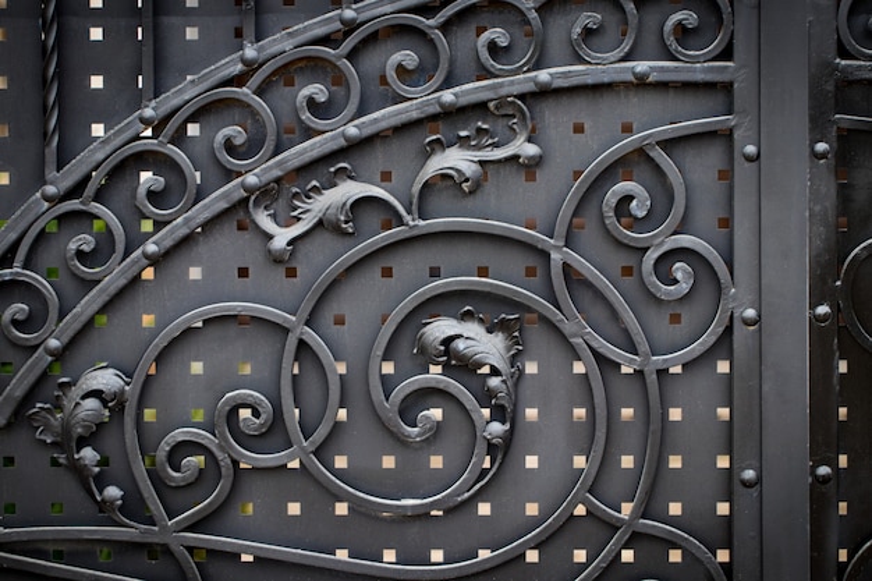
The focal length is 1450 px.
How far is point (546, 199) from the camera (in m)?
1.521
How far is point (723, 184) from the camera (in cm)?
151.9
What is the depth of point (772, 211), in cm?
149.8
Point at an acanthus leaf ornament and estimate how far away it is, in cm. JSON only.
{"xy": [315, 208], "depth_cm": 151.2}
